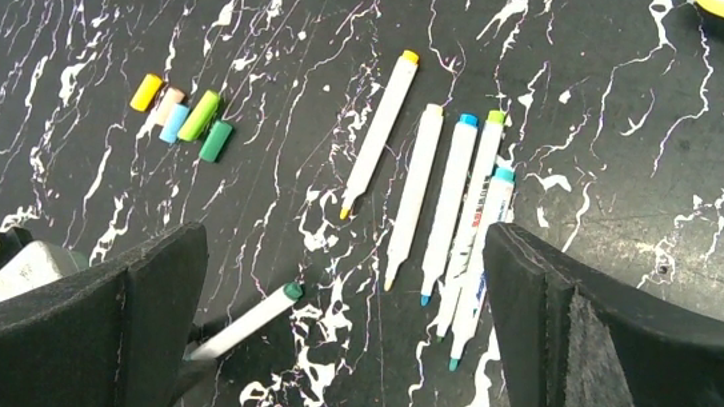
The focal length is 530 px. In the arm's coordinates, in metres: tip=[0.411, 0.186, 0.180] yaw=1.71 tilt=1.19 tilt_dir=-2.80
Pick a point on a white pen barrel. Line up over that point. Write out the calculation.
White pen barrel: pixel (290, 292)
Going straight down, the gripper lands at: (486, 269)
Gap right in the image ≈ -0.121 m
Gap up in the image ≈ -0.009 m
Image right, in the arm's axes = (cos(yaw), sin(yaw)) = (cos(1.71), sin(1.71)) = (-0.139, 0.990)
Image up, in the arm's axes = (-sin(yaw), cos(yaw)) = (-0.990, -0.139)
Move = gap right × image right + gap up × image up = -0.121 × (-0.139, 0.990) + (-0.009) × (-0.990, -0.139) = (0.026, -0.119) m
Goal = tip + move = (0.411, 0.186) + (0.026, -0.119) = (0.437, 0.067) m
Length of the move = √(0.026² + (-0.119)²) = 0.122 m
Lined up already (within 0.02 m)? 0.122 ≥ 0.02, so no
